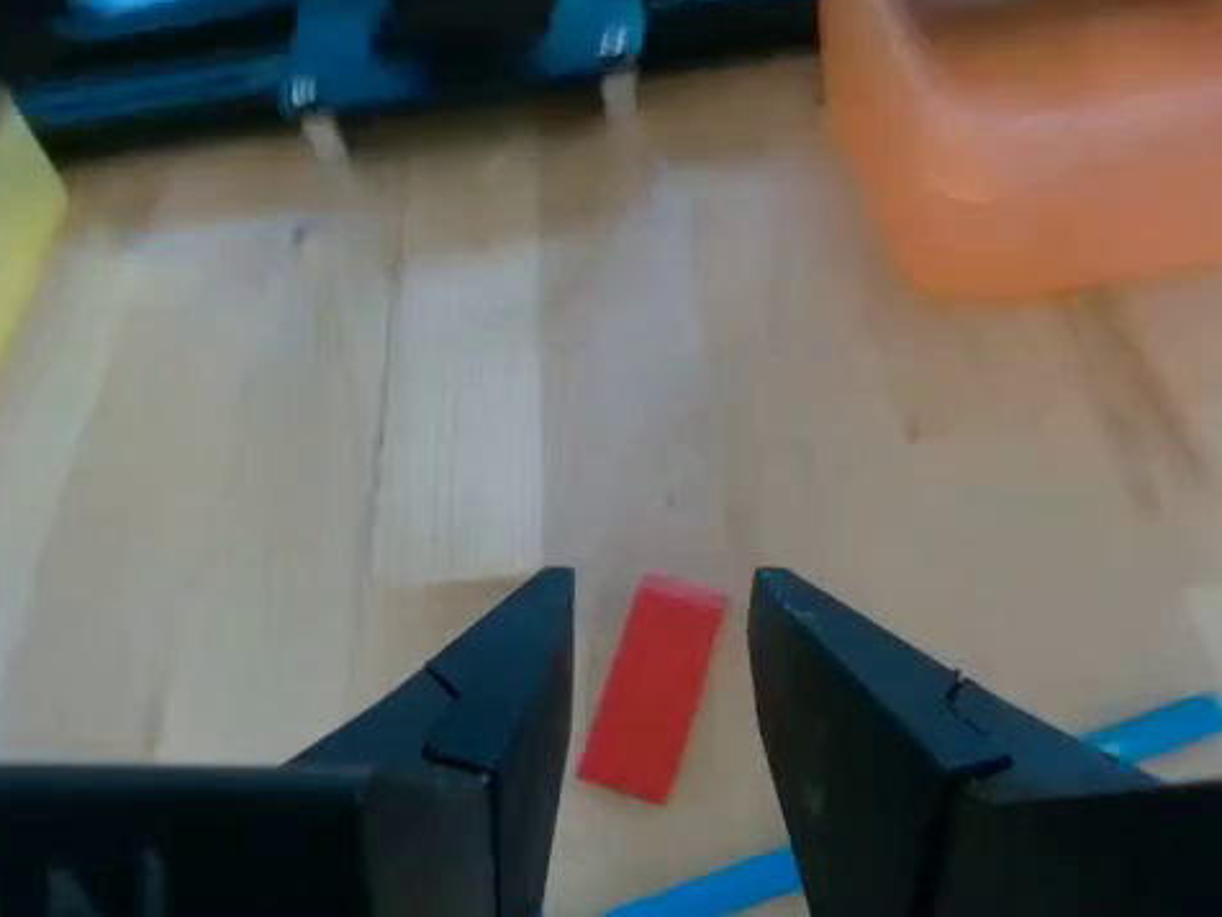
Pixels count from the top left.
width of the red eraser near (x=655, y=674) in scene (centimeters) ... 2.0
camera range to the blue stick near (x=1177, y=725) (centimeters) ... 16.7
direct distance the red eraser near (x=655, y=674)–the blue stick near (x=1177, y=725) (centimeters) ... 10.7
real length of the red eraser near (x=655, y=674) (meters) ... 0.048
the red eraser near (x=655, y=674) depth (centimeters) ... 18.7
